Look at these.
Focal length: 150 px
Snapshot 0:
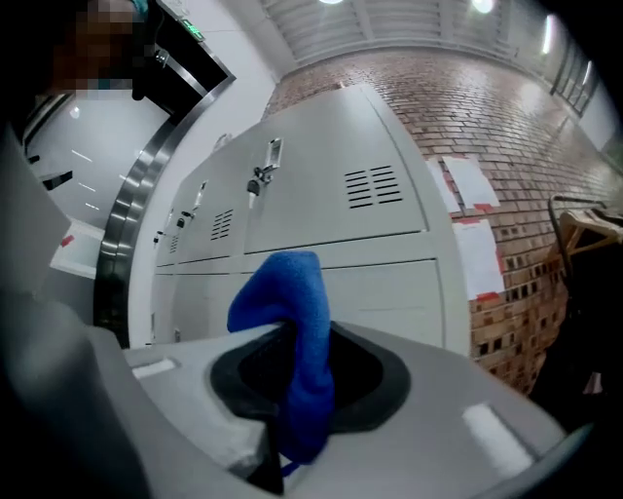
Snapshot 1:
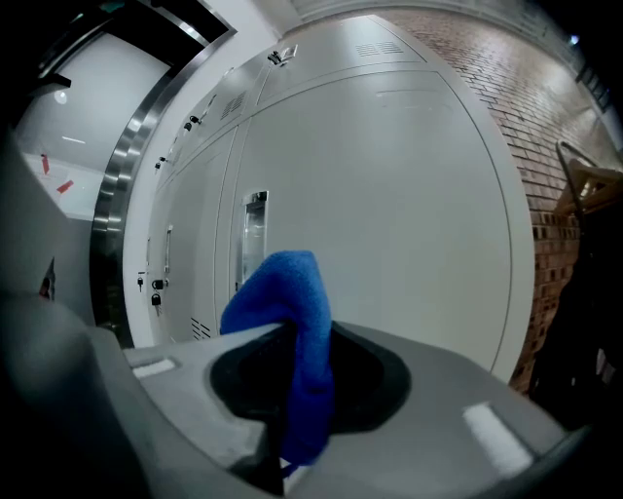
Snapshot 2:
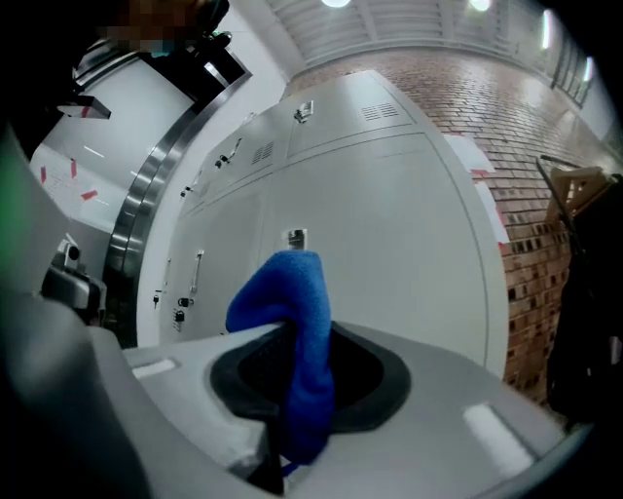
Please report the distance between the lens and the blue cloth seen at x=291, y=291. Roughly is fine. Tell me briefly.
About 4 inches from the camera.

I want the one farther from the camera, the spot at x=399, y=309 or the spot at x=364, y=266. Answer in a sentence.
I think the spot at x=364, y=266.

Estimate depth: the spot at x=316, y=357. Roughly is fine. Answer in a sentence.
It's 3 inches away.

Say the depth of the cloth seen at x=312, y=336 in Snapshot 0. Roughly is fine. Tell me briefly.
Looks like 4 inches.

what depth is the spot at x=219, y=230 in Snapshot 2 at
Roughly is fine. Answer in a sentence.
I'd say 12 inches.

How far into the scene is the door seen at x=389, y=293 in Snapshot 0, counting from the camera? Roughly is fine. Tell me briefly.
Somewhere near 5 inches.

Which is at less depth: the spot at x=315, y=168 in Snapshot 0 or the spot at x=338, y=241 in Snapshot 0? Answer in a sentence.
The spot at x=338, y=241 in Snapshot 0 is the nearer one.

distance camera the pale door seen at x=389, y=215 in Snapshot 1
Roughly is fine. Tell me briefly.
Depth: 4 inches.

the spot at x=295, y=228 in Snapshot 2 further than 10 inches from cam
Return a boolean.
false

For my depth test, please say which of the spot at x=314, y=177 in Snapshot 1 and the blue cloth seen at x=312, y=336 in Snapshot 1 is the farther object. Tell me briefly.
Looks like the spot at x=314, y=177 in Snapshot 1.

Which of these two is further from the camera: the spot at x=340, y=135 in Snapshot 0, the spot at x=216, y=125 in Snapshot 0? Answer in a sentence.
My answer is the spot at x=216, y=125 in Snapshot 0.

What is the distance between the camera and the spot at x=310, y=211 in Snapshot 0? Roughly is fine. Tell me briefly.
Maybe 8 inches.

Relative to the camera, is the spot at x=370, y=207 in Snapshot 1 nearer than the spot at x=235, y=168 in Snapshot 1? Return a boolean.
true

